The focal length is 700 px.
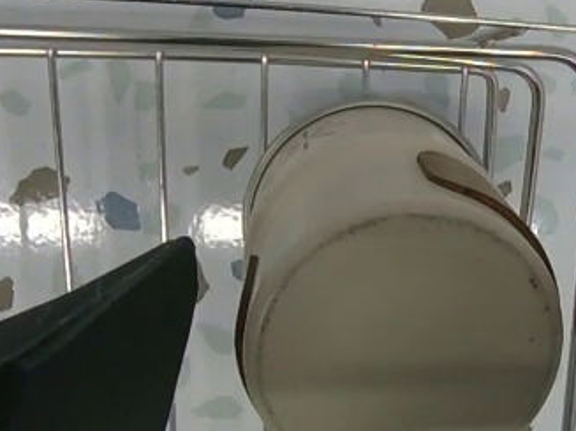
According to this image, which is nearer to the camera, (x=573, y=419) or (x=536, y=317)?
(x=536, y=317)

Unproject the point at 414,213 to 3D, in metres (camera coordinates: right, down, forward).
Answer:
(0.024, 0.000, 0.128)

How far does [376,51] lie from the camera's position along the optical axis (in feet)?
0.75

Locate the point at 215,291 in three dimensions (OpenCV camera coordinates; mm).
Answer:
(-24, 26, 254)

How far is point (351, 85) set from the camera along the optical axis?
23.1 centimetres

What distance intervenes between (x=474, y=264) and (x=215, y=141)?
0.417 ft

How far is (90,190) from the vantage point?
242mm

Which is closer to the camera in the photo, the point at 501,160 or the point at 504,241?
the point at 504,241

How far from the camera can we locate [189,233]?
247 mm

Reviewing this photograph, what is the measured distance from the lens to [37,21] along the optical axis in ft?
0.74

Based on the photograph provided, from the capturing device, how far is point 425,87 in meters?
0.23

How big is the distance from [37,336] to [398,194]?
67mm

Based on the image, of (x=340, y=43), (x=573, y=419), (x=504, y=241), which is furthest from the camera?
(x=573, y=419)

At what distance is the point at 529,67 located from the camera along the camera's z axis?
0.23 metres

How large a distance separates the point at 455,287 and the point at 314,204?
0.03m

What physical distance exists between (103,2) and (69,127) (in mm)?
42

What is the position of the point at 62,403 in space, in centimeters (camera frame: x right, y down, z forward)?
(-3.0, 2.5, 10.0)

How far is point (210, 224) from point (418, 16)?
100mm

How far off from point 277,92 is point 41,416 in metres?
0.15

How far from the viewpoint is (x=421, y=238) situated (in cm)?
12.8

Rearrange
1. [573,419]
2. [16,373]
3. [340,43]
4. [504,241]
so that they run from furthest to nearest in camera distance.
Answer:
[573,419] → [340,43] → [504,241] → [16,373]

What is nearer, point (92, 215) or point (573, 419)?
point (92, 215)

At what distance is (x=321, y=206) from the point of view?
0.14 metres
